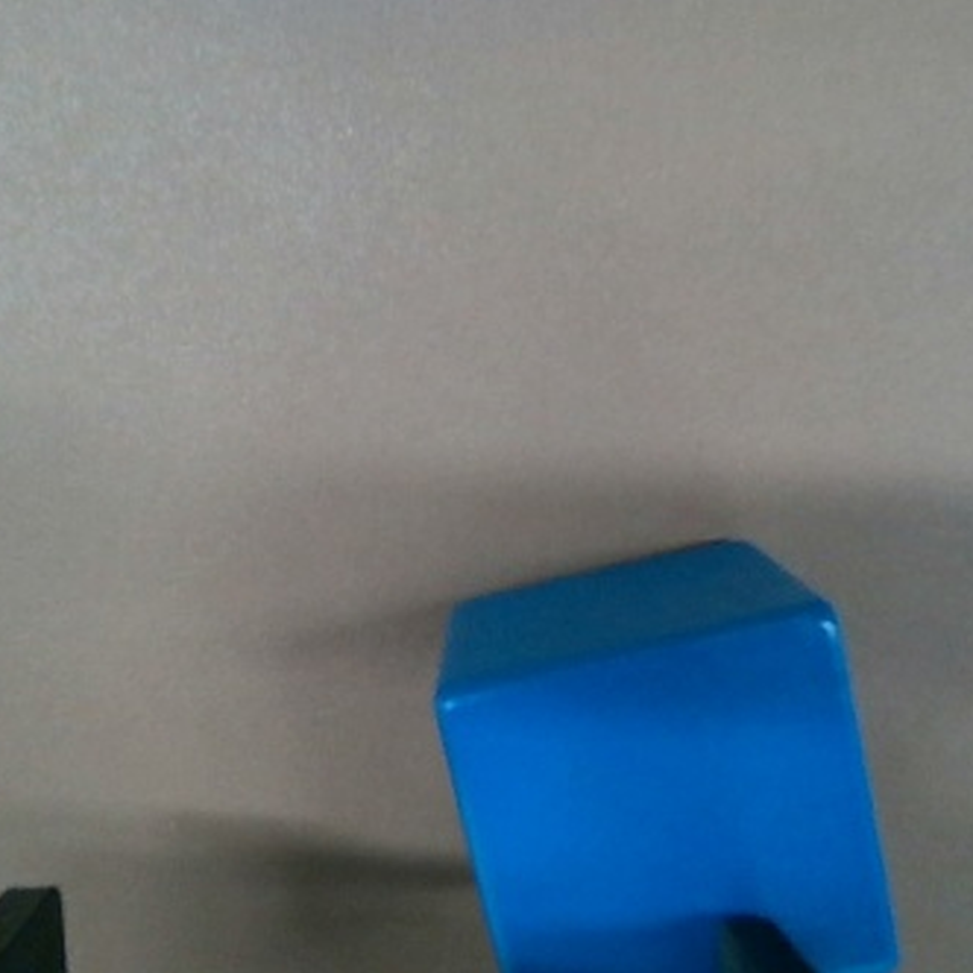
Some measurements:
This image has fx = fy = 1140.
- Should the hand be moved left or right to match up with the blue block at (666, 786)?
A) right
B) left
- A
